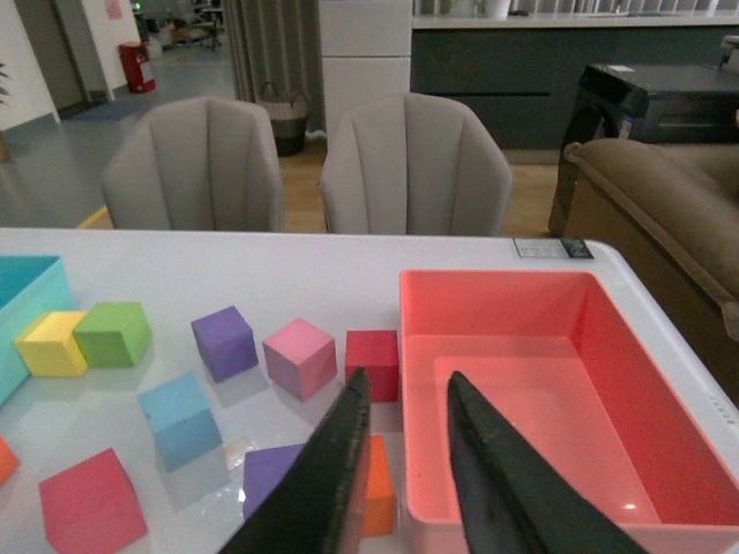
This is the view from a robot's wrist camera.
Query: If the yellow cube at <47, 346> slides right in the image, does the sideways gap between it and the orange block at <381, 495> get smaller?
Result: Yes.
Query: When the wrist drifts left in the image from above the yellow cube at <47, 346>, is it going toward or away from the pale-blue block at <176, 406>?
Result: Away from.
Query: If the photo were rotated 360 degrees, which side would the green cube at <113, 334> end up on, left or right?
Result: Left.
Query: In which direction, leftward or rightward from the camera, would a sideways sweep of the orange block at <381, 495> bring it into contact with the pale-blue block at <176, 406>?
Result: Leftward.
